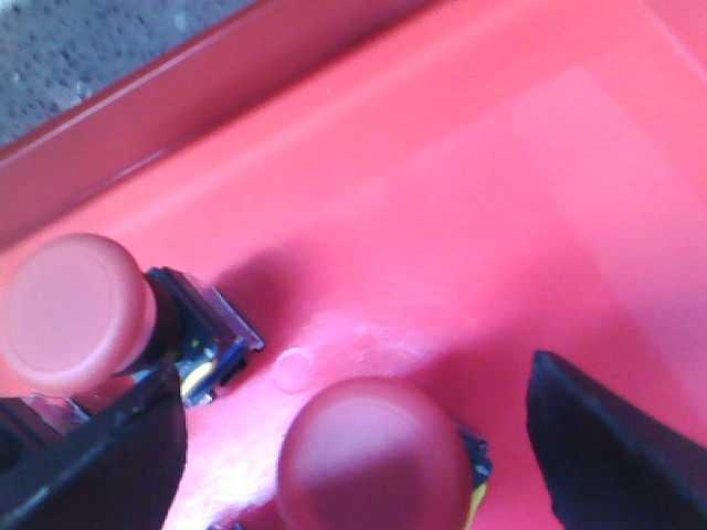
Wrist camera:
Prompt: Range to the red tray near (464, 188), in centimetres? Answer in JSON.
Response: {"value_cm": 19.2}

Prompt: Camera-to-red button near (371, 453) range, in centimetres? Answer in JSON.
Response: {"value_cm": 10.1}

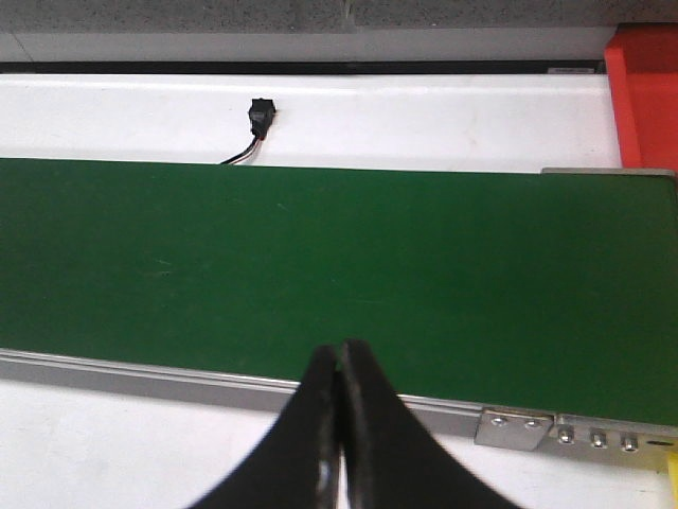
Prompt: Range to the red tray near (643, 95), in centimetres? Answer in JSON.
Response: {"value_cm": 43.8}

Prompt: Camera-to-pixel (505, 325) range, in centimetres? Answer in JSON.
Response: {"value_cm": 28.0}

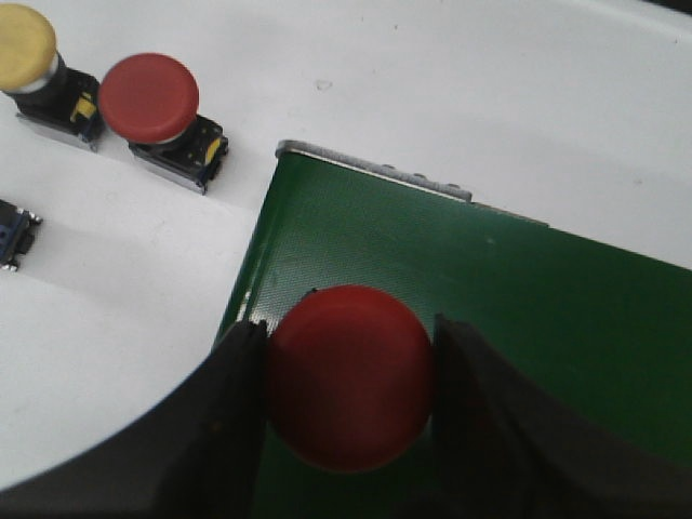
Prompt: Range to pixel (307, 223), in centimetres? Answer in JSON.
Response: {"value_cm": 20.6}

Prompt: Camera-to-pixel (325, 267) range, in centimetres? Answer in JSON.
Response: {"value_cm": 20.3}

